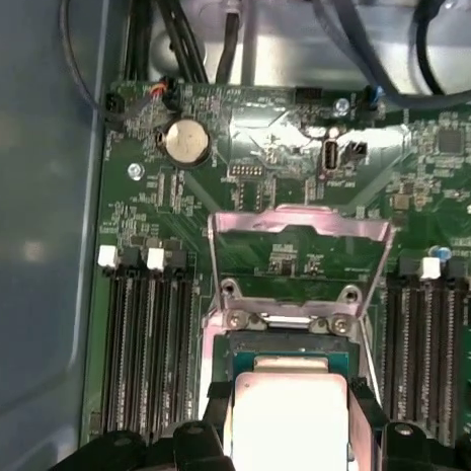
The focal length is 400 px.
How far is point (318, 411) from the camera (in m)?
0.143
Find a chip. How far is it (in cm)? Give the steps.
Location: (449, 139)
Edge pixels: (437, 141), (463, 141)
Span in pixels = 463 - 437 = 26 px
True span: about 1.2 cm
Distance = focal length * true span / span in pixels = 400 * 1.2 / 26 = 18.5 cm
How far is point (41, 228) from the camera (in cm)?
14.6
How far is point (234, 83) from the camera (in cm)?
20.5
